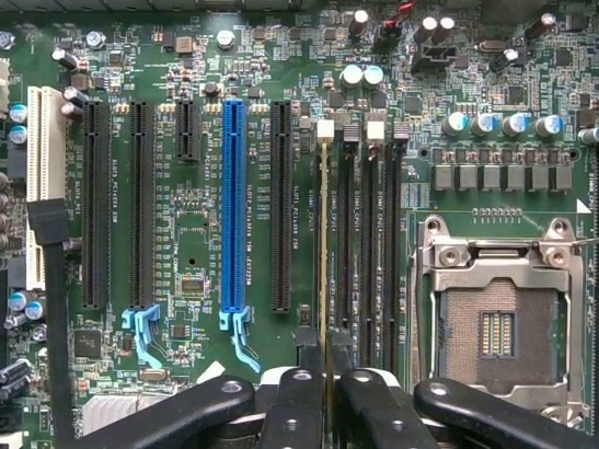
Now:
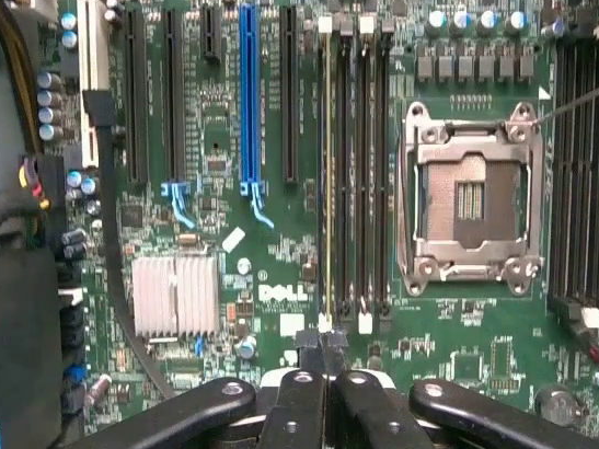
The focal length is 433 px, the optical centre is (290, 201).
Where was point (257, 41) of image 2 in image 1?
[244, 139]
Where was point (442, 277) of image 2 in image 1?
hidden
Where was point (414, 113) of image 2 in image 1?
[430, 228]
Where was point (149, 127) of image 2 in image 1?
[112, 238]
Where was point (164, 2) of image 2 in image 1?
[135, 92]
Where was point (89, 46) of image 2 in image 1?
[40, 145]
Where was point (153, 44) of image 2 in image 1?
[121, 139]
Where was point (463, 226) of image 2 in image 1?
[490, 365]
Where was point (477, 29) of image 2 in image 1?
[504, 131]
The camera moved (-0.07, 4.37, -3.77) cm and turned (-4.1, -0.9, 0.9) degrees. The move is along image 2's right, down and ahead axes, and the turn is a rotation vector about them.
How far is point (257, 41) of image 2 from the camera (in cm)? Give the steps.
Match in image 1: (244, 139)
Lens distortion: small
Without the rotation = (244, 139) rotated by (4.1, 0.9, -0.9) degrees = (249, 108)
Parallax in y = 108 - 41 = 67 px
Pixels from centre = 108 - 201 = -93 px
Depth = (focal length × move down - pixels from centre × move ahead) / parallax = (433 × 4.37 - (-93) × (-3.77)) / 67 = (1892.21 - 350.61) / 67 = 1541.6 / 67 = 23.0 cm
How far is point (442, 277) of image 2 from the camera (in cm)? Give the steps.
Match in image 1: hidden, so can't triangulate
Estimated depth ≈ 22.9 cm
